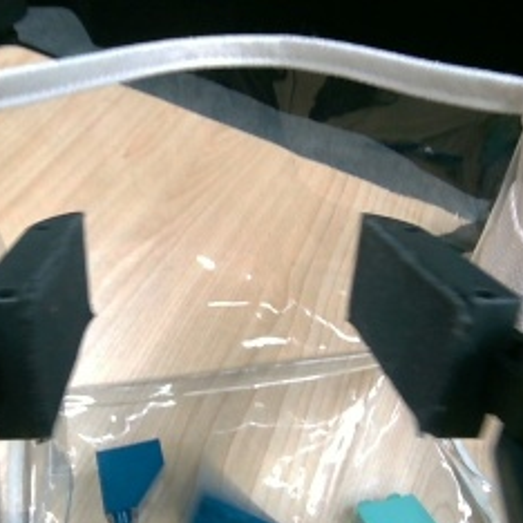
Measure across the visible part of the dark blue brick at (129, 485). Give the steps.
Real span ≈ 2.4 cm
Edges: (102, 489), (153, 483)
Span in the image = √((153 − 102)² + (489 − 483)²) = 51 px
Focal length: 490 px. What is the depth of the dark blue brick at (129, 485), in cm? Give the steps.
Distance = focal length × real span ÷ span in the image = 490 × 2.4 ÷ 51 = 23.1 cm
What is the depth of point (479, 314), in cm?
7.3
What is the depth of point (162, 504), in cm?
25.2
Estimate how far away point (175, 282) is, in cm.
33.1
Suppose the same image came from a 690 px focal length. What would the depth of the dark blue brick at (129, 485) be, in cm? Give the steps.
Distance = focal length × real span ÷ span in the image = 690 × 2.4 ÷ 51 = 32.5 cm
